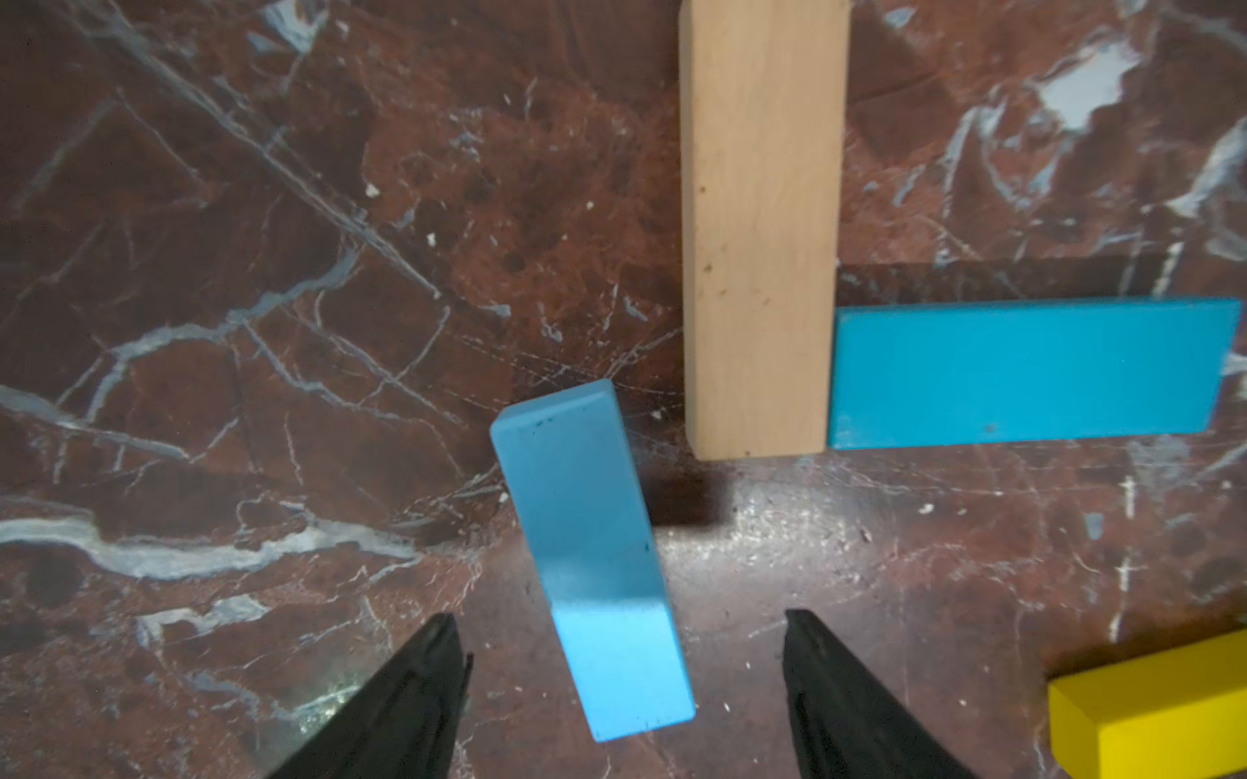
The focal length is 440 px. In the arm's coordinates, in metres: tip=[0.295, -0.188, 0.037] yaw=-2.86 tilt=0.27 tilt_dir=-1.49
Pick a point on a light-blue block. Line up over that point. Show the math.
Light-blue block: at (560, 445)
Spot straight below the gripper: (617, 596)
Error right in the picture: about -0.012 m
Error up in the picture: about 0.037 m
Picture right, in the arm's axes = (cos(yaw), sin(yaw)) = (cos(-2.86), sin(-2.86)) = (-0.961, -0.278)
Picture up, in the arm's axes = (-sin(yaw), cos(yaw)) = (0.278, -0.961)
Move = error right * picture right + error up * picture up = -0.012 * (-0.961, -0.278) + 0.037 * (0.278, -0.961) = (0.022, -0.032) m
Target = tip + move = (0.295, -0.188) + (0.022, -0.032) = (0.317, -0.220) m
Distance to move = sqrt(0.022^2 + (-0.032)^2) = 0.039 m
Lined up to begin with (within 0.02 m)? 0.039 >= 0.02, so no
